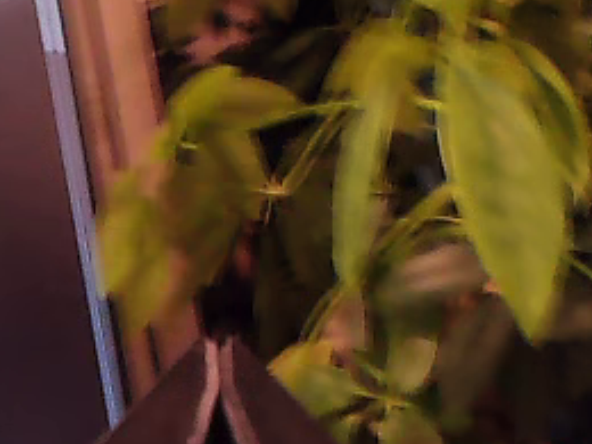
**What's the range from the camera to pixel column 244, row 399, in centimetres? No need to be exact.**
11 centimetres.

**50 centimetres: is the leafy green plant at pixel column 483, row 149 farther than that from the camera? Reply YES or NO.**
NO.

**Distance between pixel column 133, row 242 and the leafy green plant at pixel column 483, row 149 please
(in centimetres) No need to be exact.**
19 centimetres.

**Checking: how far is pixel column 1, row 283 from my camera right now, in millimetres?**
516 millimetres.

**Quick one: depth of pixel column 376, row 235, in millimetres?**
523 millimetres.

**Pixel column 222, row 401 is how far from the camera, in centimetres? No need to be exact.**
11 centimetres.

